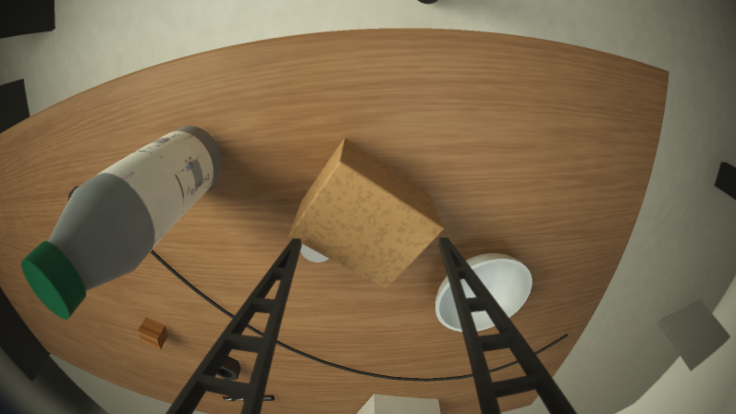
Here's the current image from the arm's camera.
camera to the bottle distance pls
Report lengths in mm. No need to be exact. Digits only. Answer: 98
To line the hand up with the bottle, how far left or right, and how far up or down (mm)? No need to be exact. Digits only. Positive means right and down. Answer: [-105, -45]
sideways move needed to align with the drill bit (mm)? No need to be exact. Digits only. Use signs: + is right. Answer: -139
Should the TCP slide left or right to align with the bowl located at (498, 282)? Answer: right
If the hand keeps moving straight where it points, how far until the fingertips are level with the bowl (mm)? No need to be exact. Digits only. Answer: 46
